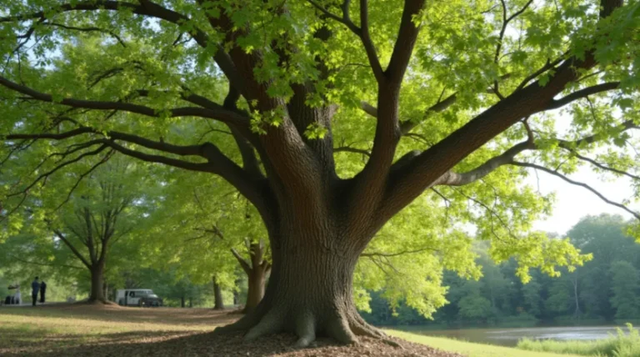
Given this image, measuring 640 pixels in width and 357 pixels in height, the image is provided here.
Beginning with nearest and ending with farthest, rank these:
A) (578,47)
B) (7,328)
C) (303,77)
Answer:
(578,47) < (303,77) < (7,328)

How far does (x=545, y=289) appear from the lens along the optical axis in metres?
67.8

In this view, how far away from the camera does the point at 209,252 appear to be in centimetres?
2319

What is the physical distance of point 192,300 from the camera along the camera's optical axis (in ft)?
206

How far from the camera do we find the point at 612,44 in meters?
5.06

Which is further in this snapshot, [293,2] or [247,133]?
[247,133]

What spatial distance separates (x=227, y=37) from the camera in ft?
26.1

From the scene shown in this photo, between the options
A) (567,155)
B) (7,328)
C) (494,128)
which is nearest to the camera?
(494,128)

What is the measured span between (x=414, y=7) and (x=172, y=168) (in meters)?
14.1

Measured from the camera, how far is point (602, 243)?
6462cm

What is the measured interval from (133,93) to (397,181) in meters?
5.55

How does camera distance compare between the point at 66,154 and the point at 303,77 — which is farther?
the point at 66,154

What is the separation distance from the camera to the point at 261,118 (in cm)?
798

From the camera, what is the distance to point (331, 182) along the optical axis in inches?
379

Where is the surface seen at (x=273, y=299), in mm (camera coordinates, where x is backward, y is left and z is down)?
(-9438, 818, 2144)

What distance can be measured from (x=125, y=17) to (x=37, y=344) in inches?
254

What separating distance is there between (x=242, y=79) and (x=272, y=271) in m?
3.57

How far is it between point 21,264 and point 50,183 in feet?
88.1

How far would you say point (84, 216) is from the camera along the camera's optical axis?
31.3 meters

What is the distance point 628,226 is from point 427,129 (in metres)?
4.59

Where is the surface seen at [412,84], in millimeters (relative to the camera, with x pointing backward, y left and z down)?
(-13438, -2319, -2361)

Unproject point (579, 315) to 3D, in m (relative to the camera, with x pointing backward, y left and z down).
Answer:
(-61.94, -30.13, 15.91)

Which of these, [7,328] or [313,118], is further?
[7,328]
